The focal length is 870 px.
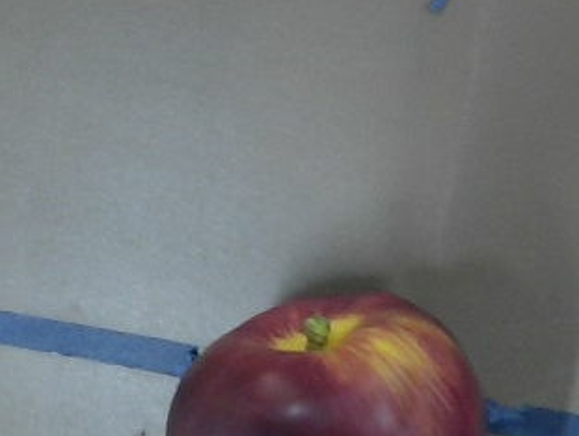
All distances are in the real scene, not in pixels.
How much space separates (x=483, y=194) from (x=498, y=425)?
6.1 centimetres

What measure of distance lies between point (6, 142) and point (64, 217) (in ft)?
0.08

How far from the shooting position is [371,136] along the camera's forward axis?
21.9cm

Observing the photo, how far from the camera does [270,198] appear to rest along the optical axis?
226 mm

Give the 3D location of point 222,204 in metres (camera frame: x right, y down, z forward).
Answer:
(-0.017, -0.004, 0.229)

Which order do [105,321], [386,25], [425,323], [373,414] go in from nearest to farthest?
[373,414], [425,323], [386,25], [105,321]

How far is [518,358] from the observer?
0.722 feet

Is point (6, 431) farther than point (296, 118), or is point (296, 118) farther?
point (6, 431)

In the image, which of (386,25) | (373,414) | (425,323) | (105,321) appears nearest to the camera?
(373,414)

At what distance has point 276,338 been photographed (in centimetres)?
18.8

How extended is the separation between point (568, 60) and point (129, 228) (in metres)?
0.12

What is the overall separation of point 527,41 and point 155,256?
0.11m

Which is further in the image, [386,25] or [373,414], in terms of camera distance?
[386,25]

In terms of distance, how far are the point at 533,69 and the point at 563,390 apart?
8.1 centimetres

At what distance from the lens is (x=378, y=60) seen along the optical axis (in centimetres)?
21.6

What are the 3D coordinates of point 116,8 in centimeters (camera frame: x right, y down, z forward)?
(-4.4, -5.3, 22.7)

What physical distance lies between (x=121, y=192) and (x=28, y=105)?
0.03m

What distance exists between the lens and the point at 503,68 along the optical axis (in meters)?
0.21

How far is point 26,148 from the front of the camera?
0.24 m

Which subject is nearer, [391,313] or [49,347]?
[391,313]

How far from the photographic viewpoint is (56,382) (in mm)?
246

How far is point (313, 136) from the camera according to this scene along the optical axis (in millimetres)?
222

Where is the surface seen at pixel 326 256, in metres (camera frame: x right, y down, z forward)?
(0.010, 0.010, 0.226)
